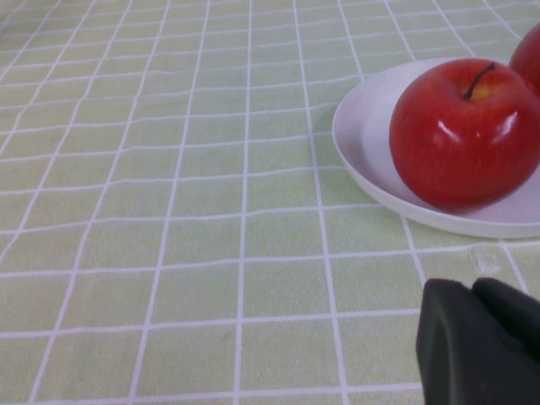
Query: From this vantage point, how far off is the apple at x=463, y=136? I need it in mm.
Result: 254 mm
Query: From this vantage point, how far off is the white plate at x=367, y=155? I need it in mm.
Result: 350 mm
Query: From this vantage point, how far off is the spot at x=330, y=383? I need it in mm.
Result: 233 mm
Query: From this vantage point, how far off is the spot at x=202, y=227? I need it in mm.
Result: 315 mm
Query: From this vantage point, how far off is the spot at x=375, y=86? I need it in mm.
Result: 388 mm
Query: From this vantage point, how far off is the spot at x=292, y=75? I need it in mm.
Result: 448 mm
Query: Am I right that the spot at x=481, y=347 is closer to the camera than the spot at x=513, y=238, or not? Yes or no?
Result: Yes
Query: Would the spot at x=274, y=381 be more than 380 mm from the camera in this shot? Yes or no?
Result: No
